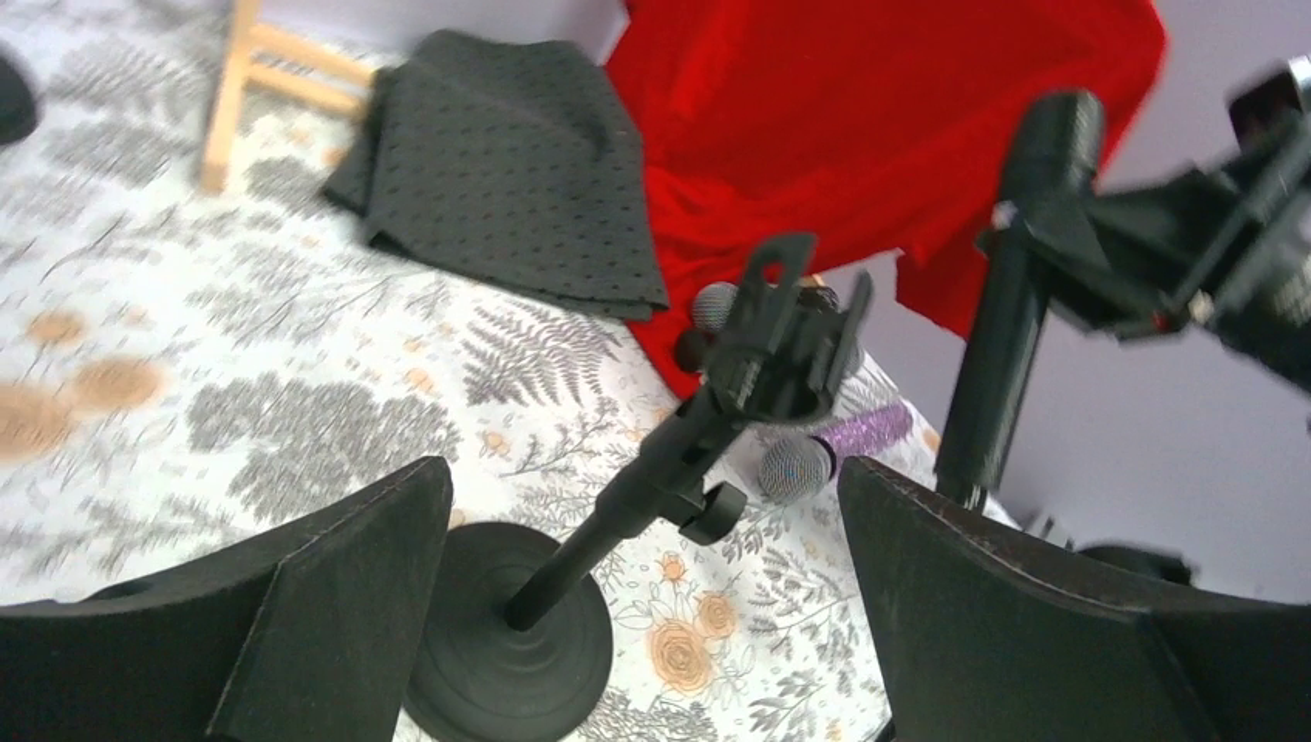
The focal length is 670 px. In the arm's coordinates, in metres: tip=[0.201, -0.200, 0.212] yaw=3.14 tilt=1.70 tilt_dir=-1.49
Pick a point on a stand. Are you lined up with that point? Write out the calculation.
Stand: at (512, 665)
Going straight down, the gripper lands: below the picture
Error right in the picture ~ 0.039 m
Error up in the picture ~ 0.040 m
Picture right, in the arm's axes = (cos(yaw), sin(yaw)) = (cos(3.14), sin(3.14)) = (-1.000, 0.002)
Picture up, in the arm's axes = (-sin(yaw), cos(yaw)) = (-0.002, -1.000)
Move = error right * picture right + error up * picture up = 0.039 * (-1.000, 0.002) + 0.040 * (-0.002, -1.000) = (-0.039, -0.040) m
Target = tip + move = (0.201, -0.200) + (-0.039, -0.040) = (0.162, -0.240) m
Distance to move = sqrt((-0.039)**2 + (-0.040)**2) = 0.056 m
Lined up (within 0.02 m)? 0.056 >= 0.02, so no
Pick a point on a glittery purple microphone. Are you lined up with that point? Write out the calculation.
Glittery purple microphone: at (798, 464)
Going straight down, the gripper lands: below the picture
Error right in the picture ~ 0.217 m
Error up in the picture ~ 0.220 m
Picture right, in the arm's axes = (cos(yaw), sin(yaw)) = (cos(3.14), sin(3.14)) = (-1.000, 0.002)
Picture up, in the arm's axes = (-sin(yaw), cos(yaw)) = (-0.002, -1.000)
Move = error right * picture right + error up * picture up = 0.217 * (-1.000, 0.002) + 0.220 * (-0.002, -1.000) = (-0.217, -0.220) m
Target = tip + move = (0.201, -0.200) + (-0.217, -0.220) = (-0.016, -0.420) m
Distance to move = sqrt((-0.217)**2 + (-0.220)**2) = 0.309 m
Lined up (within 0.02 m)? 0.309 >= 0.02, so no
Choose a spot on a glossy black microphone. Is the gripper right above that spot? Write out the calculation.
Glossy black microphone: at (1048, 170)
Going straight down, the gripper lands: below the picture
Error right in the picture ~ 0.173 m
Error up in the picture ~ 0.203 m
Picture right, in the arm's axes = (cos(yaw), sin(yaw)) = (cos(3.14), sin(3.14)) = (-1.000, 0.002)
Picture up, in the arm's axes = (-sin(yaw), cos(yaw)) = (-0.002, -1.000)
Move = error right * picture right + error up * picture up = 0.173 * (-1.000, 0.002) + 0.203 * (-0.002, -1.000) = (-0.173, -0.203) m
Target = tip + move = (0.201, -0.200) + (-0.173, -0.203) = (0.028, -0.403) m
Distance to move = sqrt((-0.173)**2 + (-0.203)**2) = 0.267 m
Lined up (within 0.02 m)? 0.267 >= 0.02, so no
